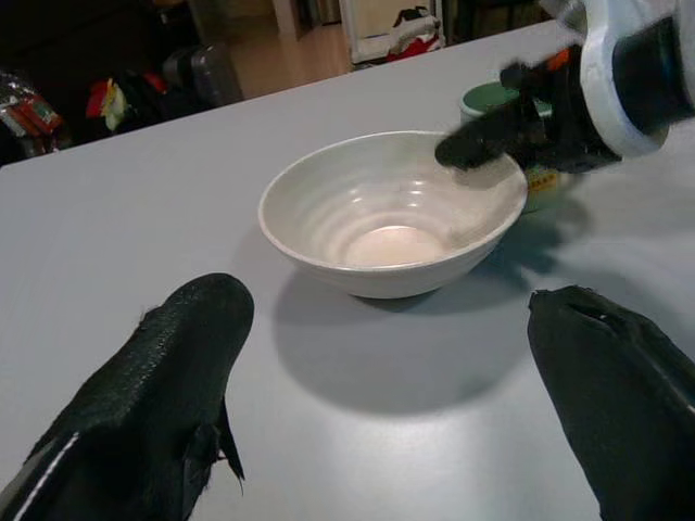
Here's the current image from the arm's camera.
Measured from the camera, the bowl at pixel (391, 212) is 33.2cm away.
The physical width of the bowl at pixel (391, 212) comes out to 14.5cm.
